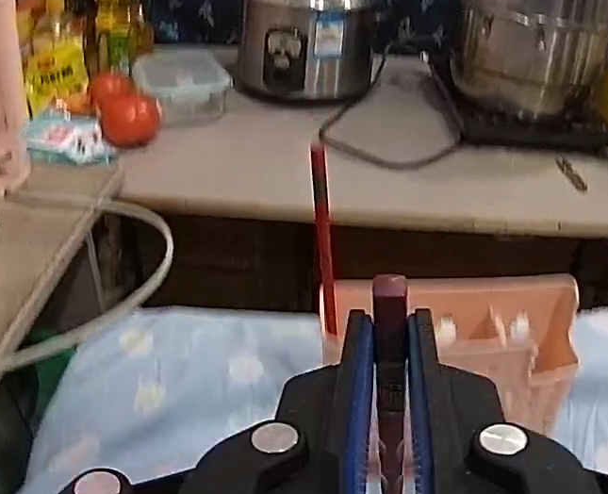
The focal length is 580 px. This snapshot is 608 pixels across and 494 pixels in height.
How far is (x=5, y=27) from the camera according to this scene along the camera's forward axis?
1.703 feet

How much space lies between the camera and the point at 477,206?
729mm

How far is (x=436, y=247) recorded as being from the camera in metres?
0.842

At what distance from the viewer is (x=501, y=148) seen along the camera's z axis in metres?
0.883

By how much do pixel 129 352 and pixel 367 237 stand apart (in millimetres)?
419

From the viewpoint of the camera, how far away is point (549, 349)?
0.429 m

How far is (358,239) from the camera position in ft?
2.744

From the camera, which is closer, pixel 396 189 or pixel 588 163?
pixel 396 189

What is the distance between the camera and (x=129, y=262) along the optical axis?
93.8 centimetres

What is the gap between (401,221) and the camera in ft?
2.343

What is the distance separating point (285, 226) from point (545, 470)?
2.673 feet

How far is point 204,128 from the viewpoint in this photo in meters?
0.898

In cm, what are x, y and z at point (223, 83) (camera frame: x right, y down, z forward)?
(-13.0, -25.3, 88.3)

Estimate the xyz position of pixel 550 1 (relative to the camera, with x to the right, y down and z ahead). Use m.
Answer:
(0.356, -0.358, 0.740)

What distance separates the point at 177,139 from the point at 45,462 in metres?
0.551

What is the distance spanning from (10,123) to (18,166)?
9.8 centimetres

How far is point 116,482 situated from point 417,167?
2.554ft

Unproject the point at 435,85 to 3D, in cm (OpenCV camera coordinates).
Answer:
(26.2, -32.6, 111.7)

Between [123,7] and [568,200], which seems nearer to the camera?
[568,200]

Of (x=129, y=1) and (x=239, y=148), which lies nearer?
(x=239, y=148)

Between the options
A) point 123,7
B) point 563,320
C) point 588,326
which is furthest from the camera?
point 123,7

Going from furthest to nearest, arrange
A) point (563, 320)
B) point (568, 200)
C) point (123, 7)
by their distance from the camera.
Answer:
point (123, 7) → point (568, 200) → point (563, 320)

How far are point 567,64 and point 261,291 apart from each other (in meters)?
0.613
